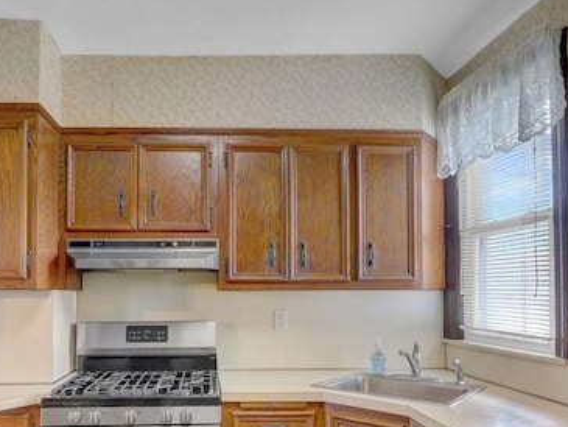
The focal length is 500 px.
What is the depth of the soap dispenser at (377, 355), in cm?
259.0
